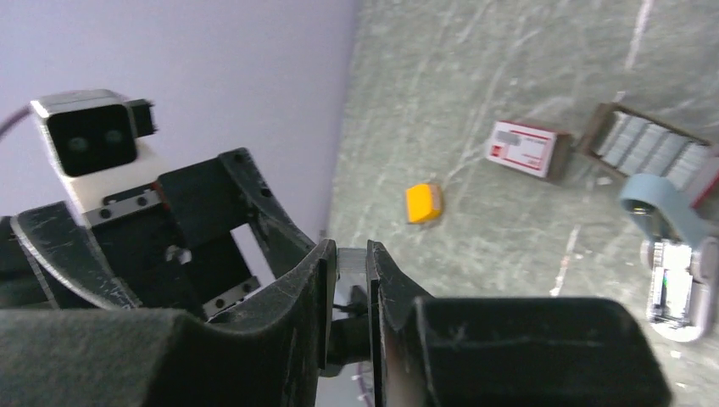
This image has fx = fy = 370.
**Question:** For this image, determine the depth of point x=528, y=149. Reply in plain English.
**Answer:** Roughly 0.309 m from the viewpoint.

**Question:** Is point x=451, y=164 more remote from the camera than point x=239, y=275? (yes/no)
**Answer:** Yes

**Question:** depth from camera for point x=473, y=164
Reply in plain English.
**Answer:** Depth: 0.390 m.

**Question:** Find the distance between point x=451, y=164 and point x=682, y=376. Reply in plain English.
**Answer:** Straight line: 0.267 m.

**Question:** Depth of point x=101, y=68 from the viewer? Reply in plain English.
**Answer:** About 0.546 m.

**Question:** Who is nearer to the camera, point x=316, y=129 or point x=682, y=376? Reply in plain English.
**Answer:** It looks like point x=682, y=376 is nearer.

**Question:** Between point x=239, y=275 and point x=473, y=164, what's the distance? Reply in plain English.
**Answer:** They're about 0.261 m apart.

